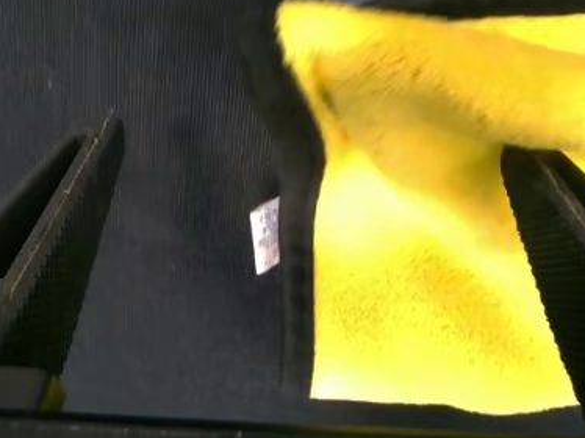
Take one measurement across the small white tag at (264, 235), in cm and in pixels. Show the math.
Real size: about 2.4 cm
Edges: (264, 202), (266, 271)
Size in the image = sqrt((266 - 264)^2 + (271 - 202)^2) = 69 px
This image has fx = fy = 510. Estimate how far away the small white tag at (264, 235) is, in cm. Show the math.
Distance from the camera = focal length * real size / size in the image = 510 * 2.4 / 69 = 17.7 cm
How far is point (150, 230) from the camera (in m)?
0.171
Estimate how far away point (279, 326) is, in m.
0.179
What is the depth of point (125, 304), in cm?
17.8
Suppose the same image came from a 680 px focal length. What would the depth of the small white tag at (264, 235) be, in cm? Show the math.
Distance from the camera = focal length * real size / size in the image = 680 * 2.4 / 69 = 23.7 cm
